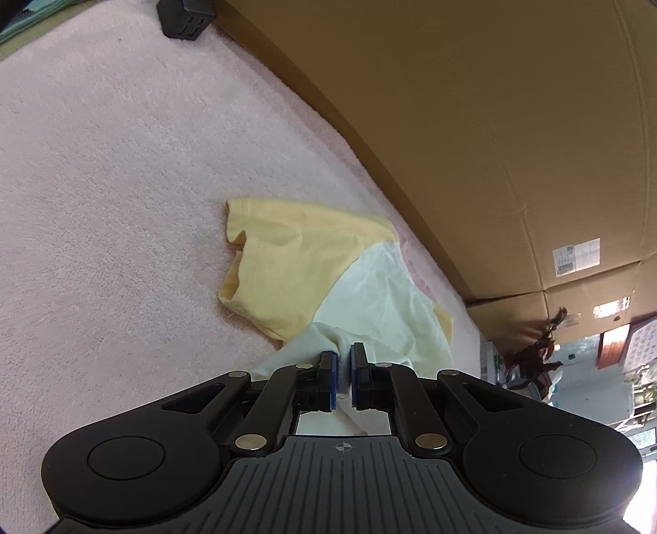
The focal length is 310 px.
Query: What is the distance between the camera and the spot at pixel x=265, y=282? Give it in mm.
Result: About 200 mm.
Query: So how far away from us is the cardboard box at x=472, y=123 in this picture? Give it in mm.
Result: About 283 mm.
Query: Estimate the camera's range to the pink blanket at x=107, y=229. Give it in mm.
Result: About 139 mm.
Query: If you measured from the camera, how much farther would the spot at pixel x=563, y=389 be than the garment at x=328, y=279? Give it in mm.
Result: About 696 mm.
Query: From this vantage point, how far off is the spot at pixel x=179, y=215? Give it in mm.
Result: About 179 mm.
